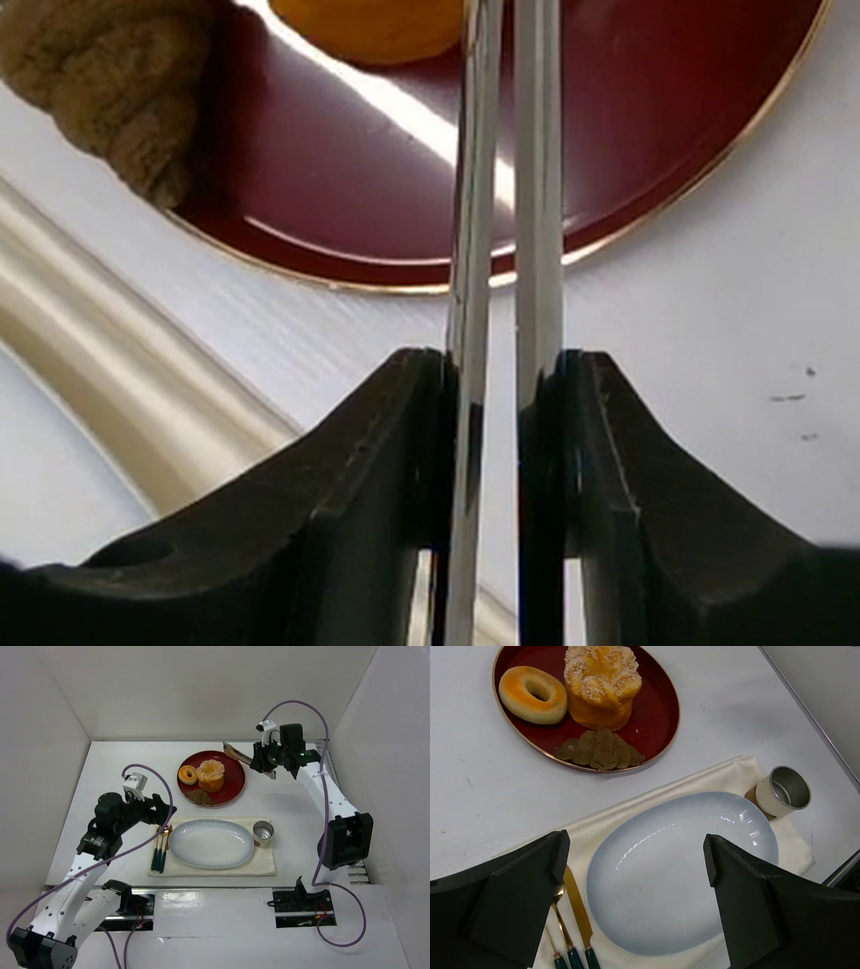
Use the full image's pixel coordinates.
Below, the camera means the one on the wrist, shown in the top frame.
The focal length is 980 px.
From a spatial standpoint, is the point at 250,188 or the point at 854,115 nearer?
the point at 854,115

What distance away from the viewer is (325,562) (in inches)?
3.17

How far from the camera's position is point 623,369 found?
13.26 inches

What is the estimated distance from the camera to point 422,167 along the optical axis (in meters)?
0.349

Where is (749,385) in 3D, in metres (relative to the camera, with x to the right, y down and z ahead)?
(0.109, 0.021, 0.326)

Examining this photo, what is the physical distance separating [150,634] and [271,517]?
0.128 feet

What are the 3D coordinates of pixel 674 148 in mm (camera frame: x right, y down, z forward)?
(83, -59, 323)

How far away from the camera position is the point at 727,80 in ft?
1.038

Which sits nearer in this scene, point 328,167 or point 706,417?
point 706,417

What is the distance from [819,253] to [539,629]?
236 millimetres

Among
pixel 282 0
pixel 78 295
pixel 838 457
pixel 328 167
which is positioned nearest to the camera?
pixel 282 0

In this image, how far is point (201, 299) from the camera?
377 mm

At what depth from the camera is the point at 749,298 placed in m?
0.325

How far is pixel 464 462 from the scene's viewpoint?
141mm

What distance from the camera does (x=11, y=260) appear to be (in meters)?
0.387

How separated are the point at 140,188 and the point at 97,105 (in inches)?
1.19

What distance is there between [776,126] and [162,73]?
20.7 cm

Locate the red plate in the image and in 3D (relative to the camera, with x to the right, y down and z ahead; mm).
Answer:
(644, 132), at (74, -65, 328)
